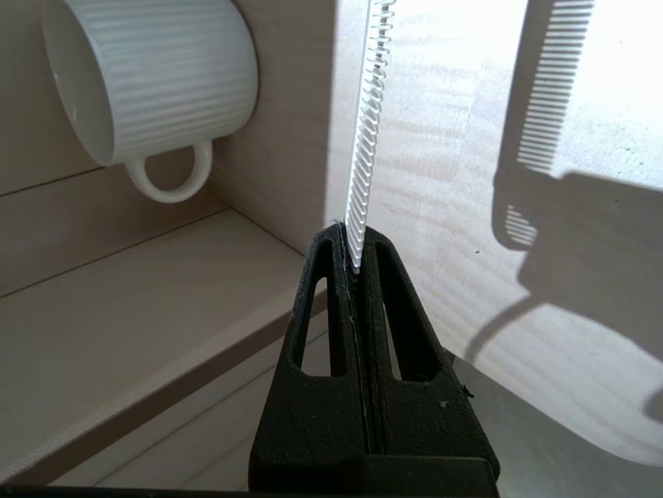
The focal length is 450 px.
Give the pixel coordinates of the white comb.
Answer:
(366,131)

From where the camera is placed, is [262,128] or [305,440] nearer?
[305,440]

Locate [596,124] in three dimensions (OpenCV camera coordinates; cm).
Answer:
(9.2, -4.3, 16.0)

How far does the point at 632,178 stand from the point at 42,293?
1.013ft

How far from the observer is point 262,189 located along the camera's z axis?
1.068 ft

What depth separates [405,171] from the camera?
0.226 metres

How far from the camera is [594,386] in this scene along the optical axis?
0.649ft

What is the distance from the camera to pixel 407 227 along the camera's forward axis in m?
0.240

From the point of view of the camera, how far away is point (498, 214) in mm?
198

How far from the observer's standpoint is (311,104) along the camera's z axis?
257mm

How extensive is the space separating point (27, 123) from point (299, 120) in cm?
17.2

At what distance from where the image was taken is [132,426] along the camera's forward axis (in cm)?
21.5

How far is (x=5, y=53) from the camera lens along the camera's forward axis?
25.2 centimetres

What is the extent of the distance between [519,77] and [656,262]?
83mm

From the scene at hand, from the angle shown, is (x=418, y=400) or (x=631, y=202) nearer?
(x=418, y=400)

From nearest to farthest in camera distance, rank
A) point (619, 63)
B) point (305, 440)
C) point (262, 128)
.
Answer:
1. point (305, 440)
2. point (619, 63)
3. point (262, 128)

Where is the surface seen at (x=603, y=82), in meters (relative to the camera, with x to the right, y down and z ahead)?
(0.091, -0.056, 0.154)

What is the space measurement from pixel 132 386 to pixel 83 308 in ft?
0.242
